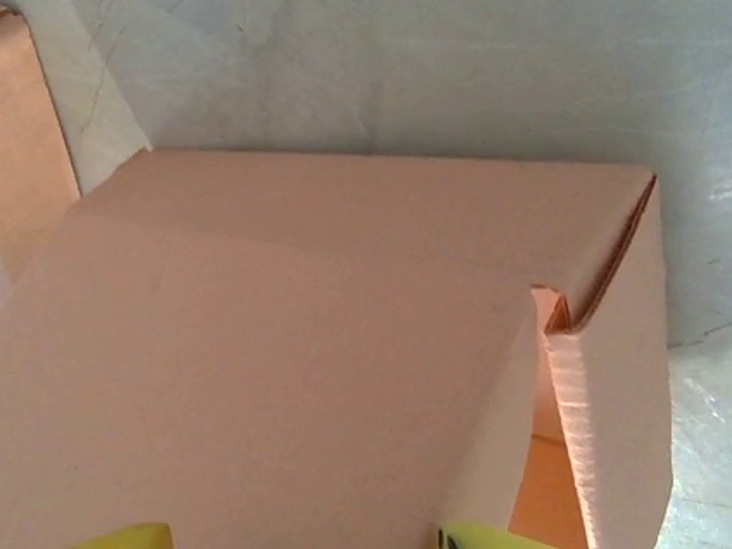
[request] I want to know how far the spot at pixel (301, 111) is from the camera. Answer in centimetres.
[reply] Its depth is about 17.3 centimetres.
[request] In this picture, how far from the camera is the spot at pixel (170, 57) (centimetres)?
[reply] It's 18.1 centimetres away.
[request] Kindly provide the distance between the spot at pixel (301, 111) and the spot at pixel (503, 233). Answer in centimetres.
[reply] Roughly 6.5 centimetres in a straight line.
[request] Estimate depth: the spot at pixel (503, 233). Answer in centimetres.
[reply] The camera is 14.0 centimetres from the spot at pixel (503, 233).
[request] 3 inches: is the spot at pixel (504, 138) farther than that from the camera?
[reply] Yep.
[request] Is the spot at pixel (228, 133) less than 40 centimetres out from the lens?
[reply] Yep.
